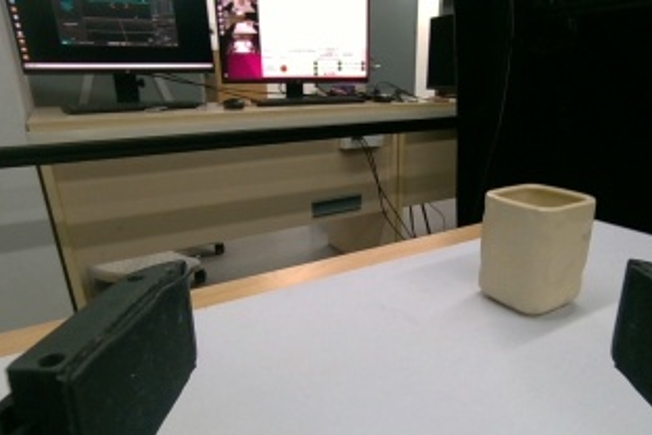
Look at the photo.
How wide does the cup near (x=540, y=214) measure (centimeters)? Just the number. 9.8
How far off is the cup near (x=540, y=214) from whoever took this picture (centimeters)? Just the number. 39.1
